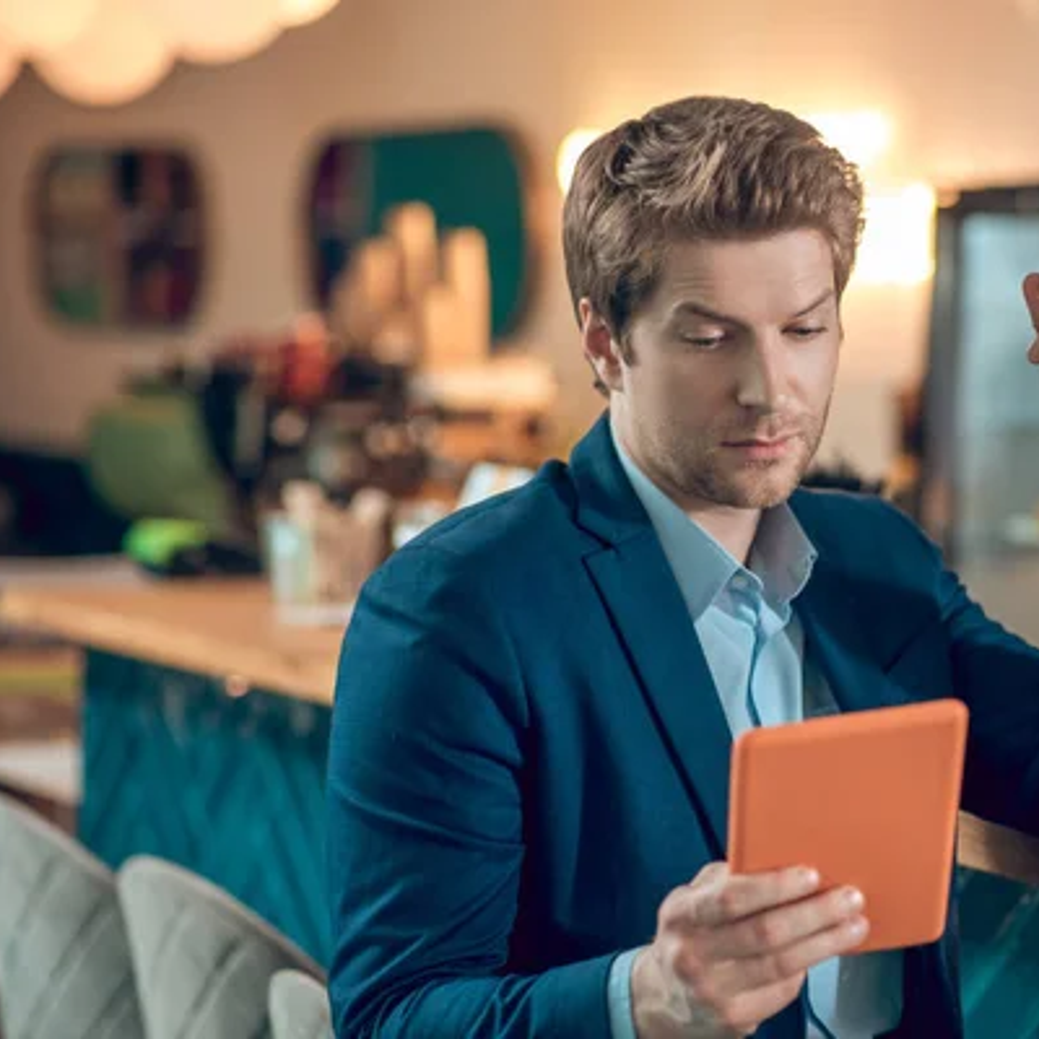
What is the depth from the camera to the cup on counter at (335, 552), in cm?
354.3
